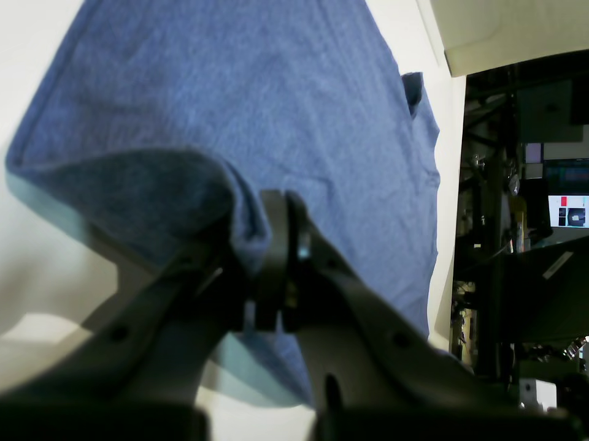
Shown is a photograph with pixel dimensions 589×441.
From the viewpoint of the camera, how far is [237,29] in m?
0.26

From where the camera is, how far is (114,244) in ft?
0.60

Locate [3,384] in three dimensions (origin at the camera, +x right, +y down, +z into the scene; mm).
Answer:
(-134, 76, 142)

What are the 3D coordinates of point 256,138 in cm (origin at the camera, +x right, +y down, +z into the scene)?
(-3.2, -6.9, 27.6)

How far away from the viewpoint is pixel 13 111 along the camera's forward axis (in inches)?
5.68

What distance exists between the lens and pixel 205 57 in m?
0.23

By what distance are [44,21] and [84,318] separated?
0.15m

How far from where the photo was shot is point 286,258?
0.09 m

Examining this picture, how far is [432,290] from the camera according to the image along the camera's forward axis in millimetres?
698

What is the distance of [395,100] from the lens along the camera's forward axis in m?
0.52

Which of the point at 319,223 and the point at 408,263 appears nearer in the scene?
the point at 319,223

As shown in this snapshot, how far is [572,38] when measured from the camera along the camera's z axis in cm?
70.4

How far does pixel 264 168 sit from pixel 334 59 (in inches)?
7.05

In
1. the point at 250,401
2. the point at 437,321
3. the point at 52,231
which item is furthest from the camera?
the point at 437,321

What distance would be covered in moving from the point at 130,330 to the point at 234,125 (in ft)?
0.71

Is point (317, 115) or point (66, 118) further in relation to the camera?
point (317, 115)

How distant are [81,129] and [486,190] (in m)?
1.07
